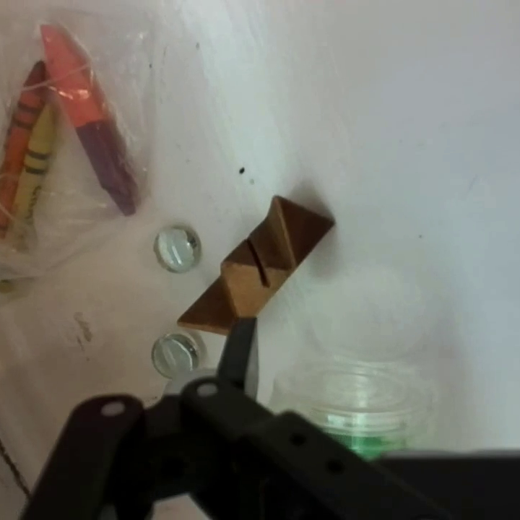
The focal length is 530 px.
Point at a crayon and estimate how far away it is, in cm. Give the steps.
Position in the image: (76, 87)
Edges: (73, 125), (107, 111)
Size in pixels = √((107 − 73)² + (125 − 111)²) = 37 px
True size ≈ 1.3 cm
Depth = focal length × true size ÷ size in pixels = 530 × 1.3 ÷ 37 = 18.6 cm
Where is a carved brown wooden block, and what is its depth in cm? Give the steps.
Position in the image: (269, 255)
Edges: (206, 331), (306, 208)
Size in pixels = √((306 − 206)² + (331 − 208)²) = 159 px
True size ≈ 5.7 cm
Depth = focal length × true size ÷ size in pixels = 530 × 5.7 ÷ 159 = 19.0 cm
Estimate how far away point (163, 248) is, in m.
0.21
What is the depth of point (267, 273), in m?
0.18
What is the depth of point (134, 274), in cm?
21.4
